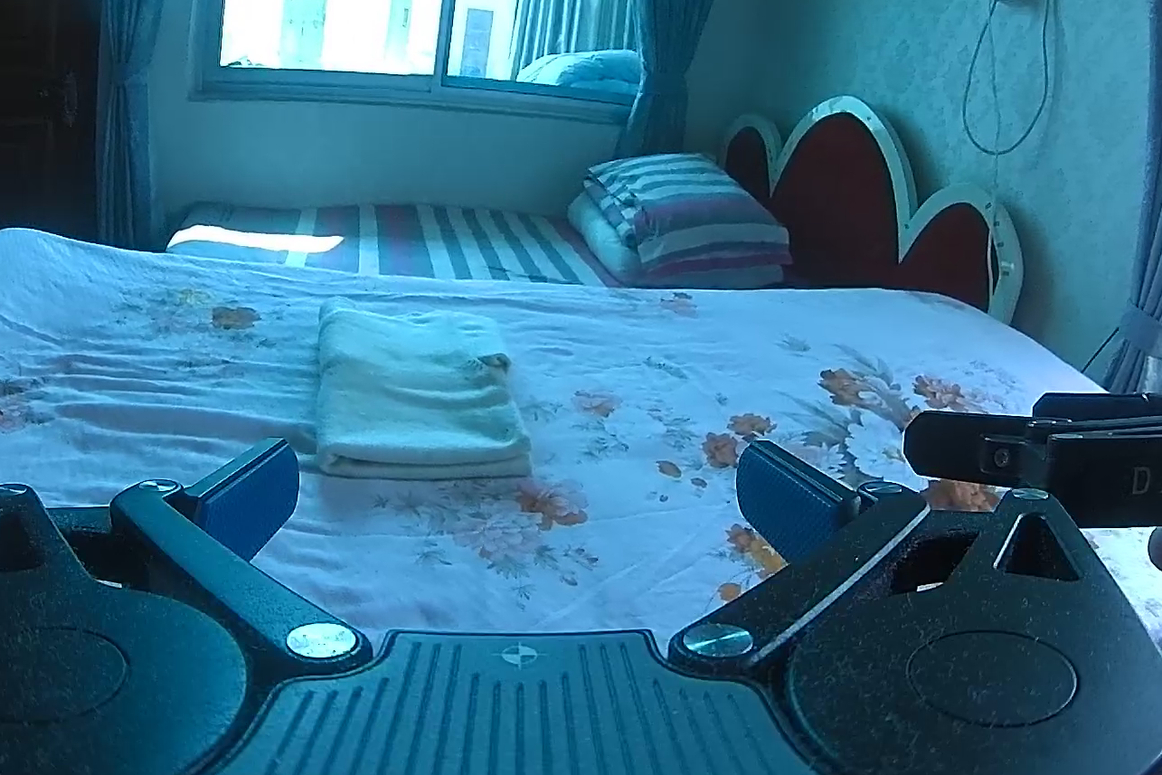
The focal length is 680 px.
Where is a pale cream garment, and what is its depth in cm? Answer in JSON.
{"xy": [416, 392], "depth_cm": 62.7}
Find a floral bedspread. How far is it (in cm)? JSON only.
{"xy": [67, 364], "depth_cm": 59.1}
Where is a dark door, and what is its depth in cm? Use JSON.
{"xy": [14, 1], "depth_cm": 174.6}
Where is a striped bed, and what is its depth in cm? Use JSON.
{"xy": [467, 238], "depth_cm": 217.7}
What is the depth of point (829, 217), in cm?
198.9
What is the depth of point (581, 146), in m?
2.527
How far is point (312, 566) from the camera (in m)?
0.431
